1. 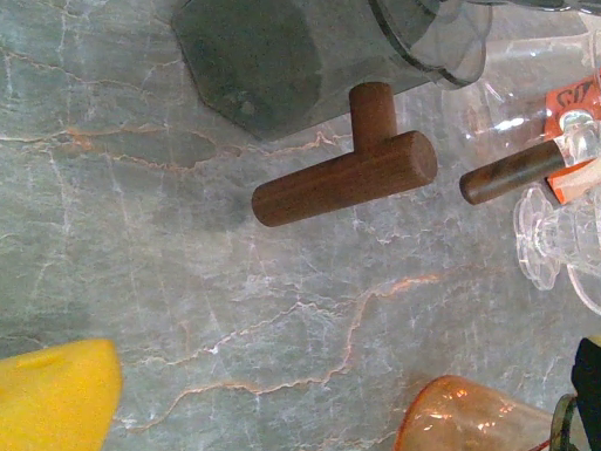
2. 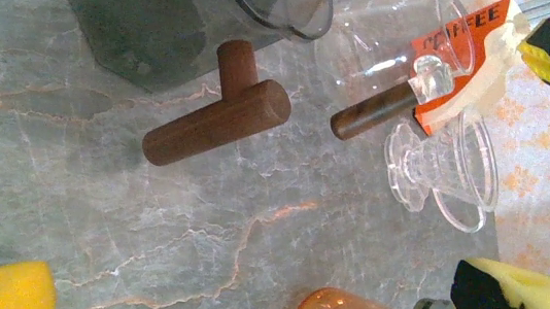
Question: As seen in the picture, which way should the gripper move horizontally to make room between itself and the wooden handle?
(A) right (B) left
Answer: B

